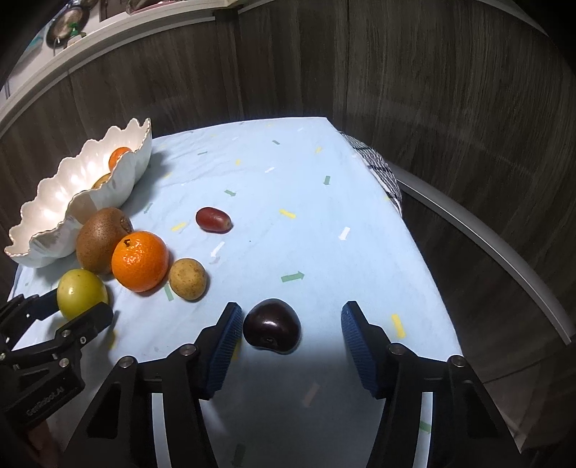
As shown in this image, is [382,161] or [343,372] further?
[382,161]

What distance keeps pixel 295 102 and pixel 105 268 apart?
0.455 m

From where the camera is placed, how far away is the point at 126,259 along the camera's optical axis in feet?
0.399

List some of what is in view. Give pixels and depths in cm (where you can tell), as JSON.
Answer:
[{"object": "dark cherry", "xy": [272, 328], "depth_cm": 10.1}, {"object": "green round fruit", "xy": [82, 292]}, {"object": "red date", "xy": [213, 220], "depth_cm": 16.7}, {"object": "white shell-shaped bowl", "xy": [47, 216]}, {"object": "checked cloth", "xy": [382, 173], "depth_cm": 22.4}, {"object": "kiwi", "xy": [101, 239], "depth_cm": 12.7}]

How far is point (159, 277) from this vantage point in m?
0.137

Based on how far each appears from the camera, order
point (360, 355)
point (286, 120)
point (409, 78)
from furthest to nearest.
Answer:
point (286, 120)
point (409, 78)
point (360, 355)

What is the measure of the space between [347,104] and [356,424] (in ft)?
1.356

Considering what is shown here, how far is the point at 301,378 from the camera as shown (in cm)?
10.3

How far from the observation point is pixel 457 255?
29.6 centimetres

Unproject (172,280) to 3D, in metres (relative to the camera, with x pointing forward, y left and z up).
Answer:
(0.125, 0.074, -0.020)

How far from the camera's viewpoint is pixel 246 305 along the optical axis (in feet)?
0.433

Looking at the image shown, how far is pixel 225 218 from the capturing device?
0.168 metres

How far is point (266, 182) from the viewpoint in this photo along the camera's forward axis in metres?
0.213

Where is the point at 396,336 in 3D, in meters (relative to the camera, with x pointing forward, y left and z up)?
(0.110, -0.060, -0.051)

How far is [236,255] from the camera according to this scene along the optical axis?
0.158 m

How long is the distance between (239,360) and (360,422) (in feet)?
0.244

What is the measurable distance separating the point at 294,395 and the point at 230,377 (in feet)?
0.119

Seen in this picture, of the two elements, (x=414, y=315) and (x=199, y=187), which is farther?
(x=199, y=187)
